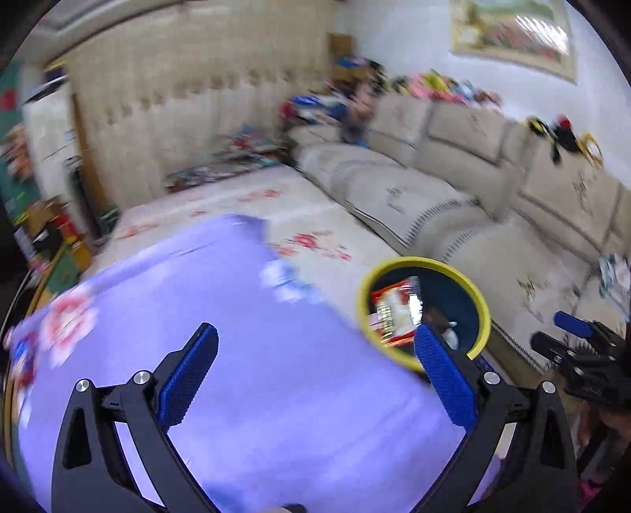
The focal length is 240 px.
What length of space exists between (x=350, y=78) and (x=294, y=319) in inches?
97.57

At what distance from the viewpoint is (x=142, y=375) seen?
0.204 feet

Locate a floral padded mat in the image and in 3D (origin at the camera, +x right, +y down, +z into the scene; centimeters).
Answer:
(299, 220), at (-7.7, -24.3, 149.0)

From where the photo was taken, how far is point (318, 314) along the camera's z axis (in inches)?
11.74

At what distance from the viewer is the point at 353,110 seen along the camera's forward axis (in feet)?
6.39

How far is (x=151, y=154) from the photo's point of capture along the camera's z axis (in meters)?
2.01

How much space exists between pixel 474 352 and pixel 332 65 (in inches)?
119.92

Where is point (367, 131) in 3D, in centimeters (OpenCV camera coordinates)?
(49.1, -114.0, 190.8)

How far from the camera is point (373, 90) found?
183.0 cm

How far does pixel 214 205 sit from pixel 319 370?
1777 mm

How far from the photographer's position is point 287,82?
7.129ft

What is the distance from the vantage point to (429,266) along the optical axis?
426 mm

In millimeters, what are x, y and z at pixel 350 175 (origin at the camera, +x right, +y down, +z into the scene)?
(233, -522, 1422)

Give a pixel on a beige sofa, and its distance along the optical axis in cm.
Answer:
(493,205), 104.0 cm

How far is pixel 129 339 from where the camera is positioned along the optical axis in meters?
0.26

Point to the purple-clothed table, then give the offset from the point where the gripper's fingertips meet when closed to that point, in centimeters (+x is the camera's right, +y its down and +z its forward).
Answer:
[245, 354], offset (-7.6, 7.3, 12.3)

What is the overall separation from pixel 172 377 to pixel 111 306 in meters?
0.37

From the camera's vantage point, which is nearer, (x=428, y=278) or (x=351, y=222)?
(x=428, y=278)

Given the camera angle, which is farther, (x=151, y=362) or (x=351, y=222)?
(x=351, y=222)

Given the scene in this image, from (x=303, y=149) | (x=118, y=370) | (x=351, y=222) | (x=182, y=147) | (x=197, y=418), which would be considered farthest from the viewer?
(x=182, y=147)
